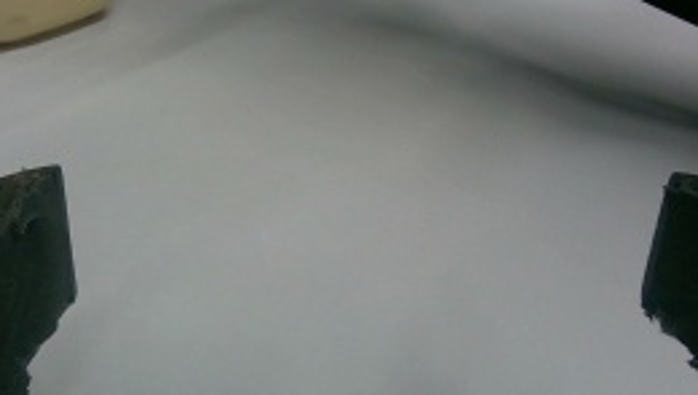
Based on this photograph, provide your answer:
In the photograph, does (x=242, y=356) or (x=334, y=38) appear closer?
(x=242, y=356)

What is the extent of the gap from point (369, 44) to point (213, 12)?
3.52 inches

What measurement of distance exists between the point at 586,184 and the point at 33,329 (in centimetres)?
24.7

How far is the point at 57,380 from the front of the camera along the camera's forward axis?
150 mm

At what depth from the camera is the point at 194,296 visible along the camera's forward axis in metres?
0.179

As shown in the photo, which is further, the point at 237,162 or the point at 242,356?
the point at 237,162

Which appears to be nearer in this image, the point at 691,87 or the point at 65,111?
the point at 65,111

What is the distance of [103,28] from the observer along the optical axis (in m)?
0.282

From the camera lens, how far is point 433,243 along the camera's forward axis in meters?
0.220

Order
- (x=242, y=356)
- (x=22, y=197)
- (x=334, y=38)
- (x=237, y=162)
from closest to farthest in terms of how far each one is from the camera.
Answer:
(x=22, y=197)
(x=242, y=356)
(x=237, y=162)
(x=334, y=38)

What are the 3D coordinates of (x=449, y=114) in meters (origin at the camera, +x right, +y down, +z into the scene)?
(0.049, -0.041, 0.289)

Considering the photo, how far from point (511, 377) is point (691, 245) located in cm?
11.4

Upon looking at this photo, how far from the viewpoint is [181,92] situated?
0.837 ft

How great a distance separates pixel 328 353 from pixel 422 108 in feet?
0.489

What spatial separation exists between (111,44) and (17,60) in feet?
0.143

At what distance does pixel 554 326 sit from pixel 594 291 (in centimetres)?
2.8

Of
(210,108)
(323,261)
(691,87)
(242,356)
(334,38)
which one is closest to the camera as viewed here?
(242,356)

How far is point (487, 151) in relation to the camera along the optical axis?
271 mm

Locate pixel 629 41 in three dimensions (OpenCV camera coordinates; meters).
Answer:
(0.190, -0.106, 0.407)

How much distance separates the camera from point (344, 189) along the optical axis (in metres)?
0.231

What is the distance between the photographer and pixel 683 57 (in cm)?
40.4

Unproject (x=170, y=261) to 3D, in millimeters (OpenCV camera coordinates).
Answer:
(-58, 21, 187)

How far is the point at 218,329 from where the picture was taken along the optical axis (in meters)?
0.173
